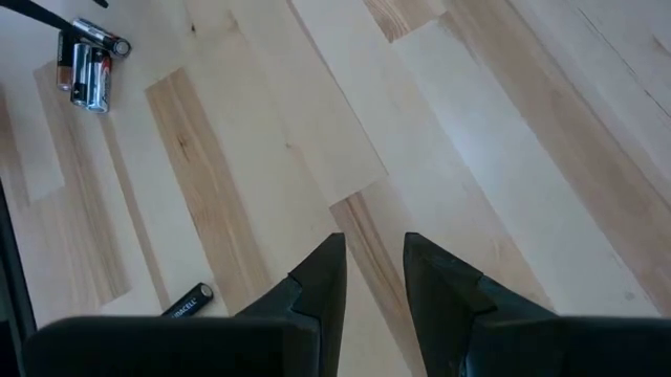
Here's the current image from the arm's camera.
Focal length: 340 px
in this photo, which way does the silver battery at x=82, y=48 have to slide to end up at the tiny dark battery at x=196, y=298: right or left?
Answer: right
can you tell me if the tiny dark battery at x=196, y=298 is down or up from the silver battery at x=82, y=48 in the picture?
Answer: down
